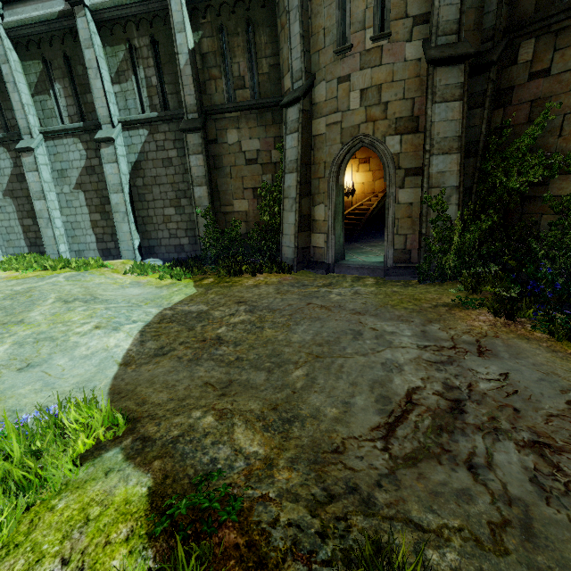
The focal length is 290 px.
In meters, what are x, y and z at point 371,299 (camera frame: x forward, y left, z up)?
(6.79, -2.05, -0.33)

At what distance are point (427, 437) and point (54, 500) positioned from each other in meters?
3.36

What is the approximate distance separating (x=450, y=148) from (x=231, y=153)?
763 cm

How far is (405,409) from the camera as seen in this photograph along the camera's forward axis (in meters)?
3.33

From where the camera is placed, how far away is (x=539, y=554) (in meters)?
1.88

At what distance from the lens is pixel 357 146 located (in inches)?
331

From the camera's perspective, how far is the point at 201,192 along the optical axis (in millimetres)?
11156

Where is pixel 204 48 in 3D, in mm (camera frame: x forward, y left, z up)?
(10352, 2928, 8589)

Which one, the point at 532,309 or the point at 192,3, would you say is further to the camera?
the point at 192,3

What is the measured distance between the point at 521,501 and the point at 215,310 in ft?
19.1

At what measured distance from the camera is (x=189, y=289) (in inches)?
336

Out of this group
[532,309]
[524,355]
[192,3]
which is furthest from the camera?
[192,3]

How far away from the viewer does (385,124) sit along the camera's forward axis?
7781mm

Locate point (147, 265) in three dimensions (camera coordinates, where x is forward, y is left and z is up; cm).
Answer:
(1059, 511, 74)

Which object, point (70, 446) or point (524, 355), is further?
point (524, 355)

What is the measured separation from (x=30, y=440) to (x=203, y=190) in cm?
989

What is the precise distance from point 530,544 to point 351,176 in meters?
16.7

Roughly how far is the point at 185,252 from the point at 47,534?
11.1 m

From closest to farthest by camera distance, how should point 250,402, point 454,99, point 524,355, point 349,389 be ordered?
point 250,402, point 349,389, point 524,355, point 454,99

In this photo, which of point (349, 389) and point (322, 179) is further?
point (322, 179)

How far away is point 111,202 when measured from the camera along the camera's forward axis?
38.7 feet

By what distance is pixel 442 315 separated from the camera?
5598mm

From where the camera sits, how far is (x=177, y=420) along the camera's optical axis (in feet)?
9.96
